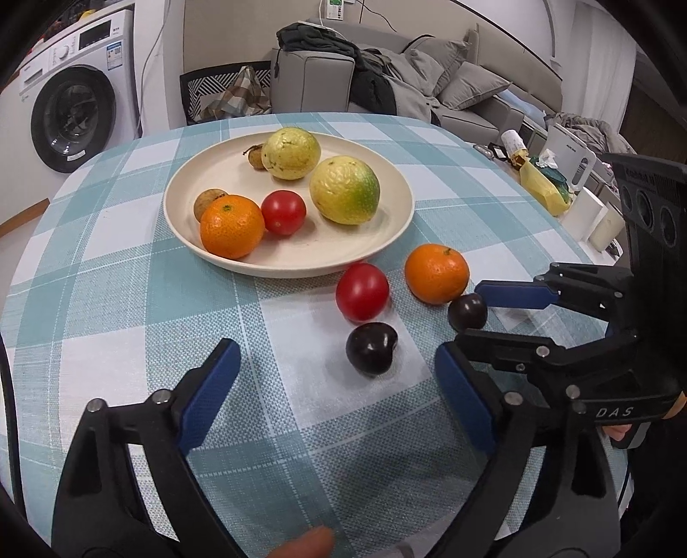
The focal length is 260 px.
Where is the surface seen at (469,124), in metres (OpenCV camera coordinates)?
(0.664, -0.716, 1.043)

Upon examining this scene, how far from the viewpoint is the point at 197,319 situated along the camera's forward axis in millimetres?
134

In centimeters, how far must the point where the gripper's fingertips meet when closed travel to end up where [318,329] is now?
1.5

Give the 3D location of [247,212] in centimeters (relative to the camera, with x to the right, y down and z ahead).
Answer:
(-5.1, -3.3, 14.6)

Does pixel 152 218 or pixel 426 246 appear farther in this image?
pixel 152 218

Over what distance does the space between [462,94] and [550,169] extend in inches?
33.77

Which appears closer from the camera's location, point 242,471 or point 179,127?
point 242,471

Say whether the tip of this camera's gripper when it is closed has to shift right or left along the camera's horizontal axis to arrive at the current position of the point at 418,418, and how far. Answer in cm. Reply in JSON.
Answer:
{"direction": "right", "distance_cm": 4.2}

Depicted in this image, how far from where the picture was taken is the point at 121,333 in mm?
117

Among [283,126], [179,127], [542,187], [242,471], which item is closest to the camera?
[242,471]

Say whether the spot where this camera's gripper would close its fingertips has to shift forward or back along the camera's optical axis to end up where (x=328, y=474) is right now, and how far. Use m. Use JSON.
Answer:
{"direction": "back", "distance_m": 0.038}

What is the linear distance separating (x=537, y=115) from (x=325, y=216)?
224.5 cm

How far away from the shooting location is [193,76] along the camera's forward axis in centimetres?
98.1

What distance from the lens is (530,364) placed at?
0.297ft

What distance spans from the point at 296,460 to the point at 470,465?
0.295ft

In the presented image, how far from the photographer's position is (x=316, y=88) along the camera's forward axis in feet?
2.46

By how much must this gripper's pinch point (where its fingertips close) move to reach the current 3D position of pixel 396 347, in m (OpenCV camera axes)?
(0.034, 0.009, 0.010)

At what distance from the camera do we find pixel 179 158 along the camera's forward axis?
0.25 m

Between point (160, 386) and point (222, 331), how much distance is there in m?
0.05

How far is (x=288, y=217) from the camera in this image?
0.16 meters

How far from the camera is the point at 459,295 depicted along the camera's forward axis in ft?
0.49

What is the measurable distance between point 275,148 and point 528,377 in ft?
0.74

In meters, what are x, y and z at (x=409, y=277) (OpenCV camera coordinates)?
(0.044, 0.005, 0.155)

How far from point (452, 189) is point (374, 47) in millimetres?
1331

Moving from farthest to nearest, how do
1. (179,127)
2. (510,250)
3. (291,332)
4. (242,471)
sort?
(179,127), (510,250), (291,332), (242,471)

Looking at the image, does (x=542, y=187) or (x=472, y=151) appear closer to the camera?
(x=472, y=151)

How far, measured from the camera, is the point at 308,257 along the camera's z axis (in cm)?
17.1
